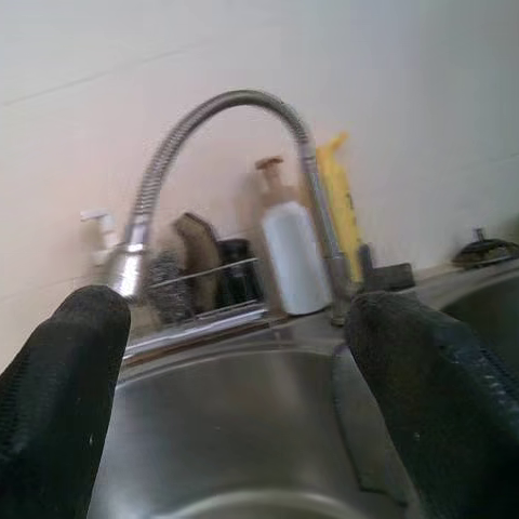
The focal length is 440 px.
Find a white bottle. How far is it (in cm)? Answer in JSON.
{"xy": [288, 226], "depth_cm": 50.6}
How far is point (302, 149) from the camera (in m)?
0.444
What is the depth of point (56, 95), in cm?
55.9
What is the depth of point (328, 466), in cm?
42.4
